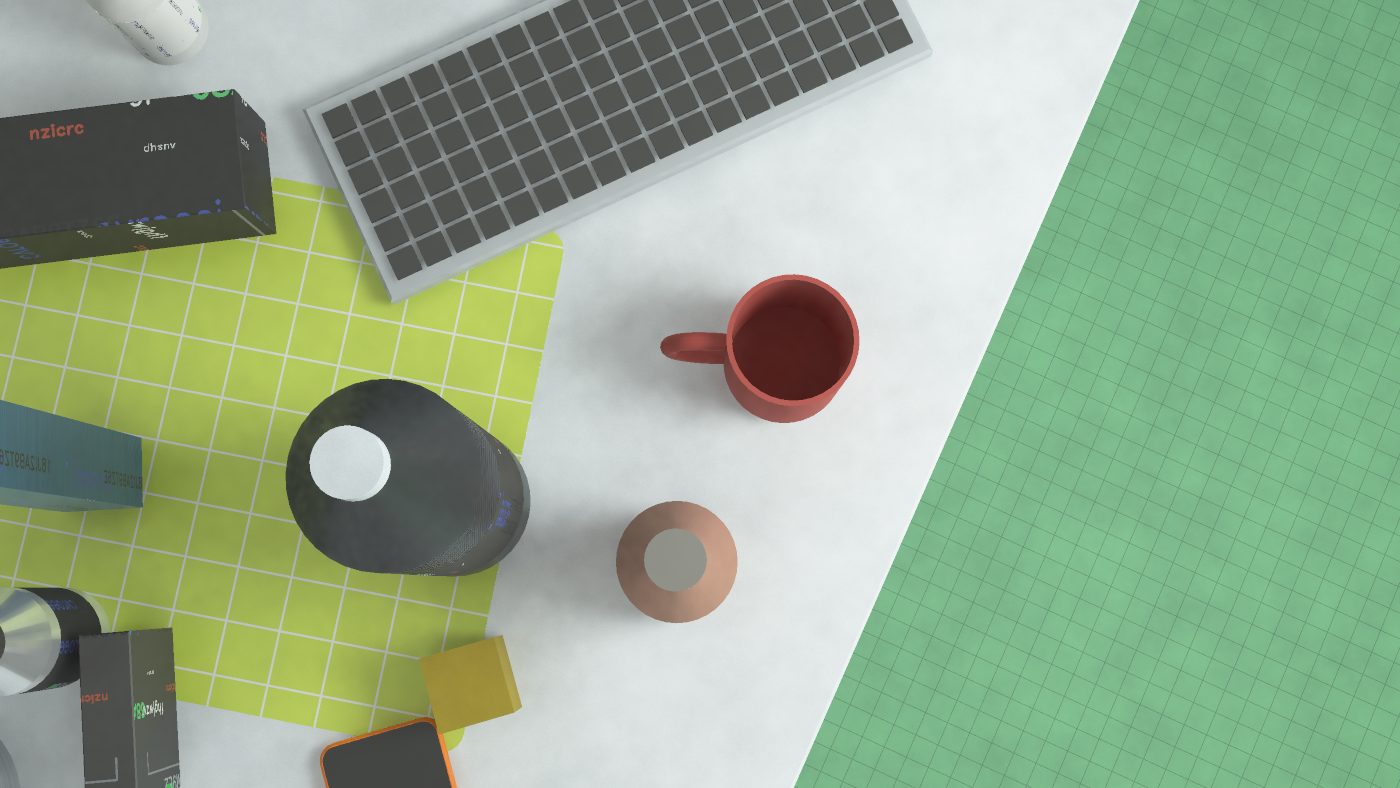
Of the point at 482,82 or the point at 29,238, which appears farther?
the point at 482,82

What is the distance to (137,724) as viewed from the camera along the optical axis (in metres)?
0.90

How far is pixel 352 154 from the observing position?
0.99 metres

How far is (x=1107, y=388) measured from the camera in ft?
5.52

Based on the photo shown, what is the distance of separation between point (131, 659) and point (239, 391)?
175 mm

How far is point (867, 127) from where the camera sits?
1010mm

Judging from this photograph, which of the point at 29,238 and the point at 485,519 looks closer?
the point at 485,519

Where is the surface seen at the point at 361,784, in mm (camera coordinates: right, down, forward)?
(-194, 224, 956)

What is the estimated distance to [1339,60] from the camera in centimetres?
172.4

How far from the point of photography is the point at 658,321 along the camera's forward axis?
1.00 metres

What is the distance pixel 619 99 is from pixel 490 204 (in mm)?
99

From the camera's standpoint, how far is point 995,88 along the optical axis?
1.01m

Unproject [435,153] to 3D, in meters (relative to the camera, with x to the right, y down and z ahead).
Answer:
(-0.157, -0.143, 0.990)

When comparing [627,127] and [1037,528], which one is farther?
[1037,528]

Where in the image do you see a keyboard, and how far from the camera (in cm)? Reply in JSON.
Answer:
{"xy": [581, 115], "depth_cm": 99.3}

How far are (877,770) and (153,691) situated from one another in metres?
0.88

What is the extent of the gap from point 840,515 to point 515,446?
197mm

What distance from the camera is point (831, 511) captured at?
983 mm
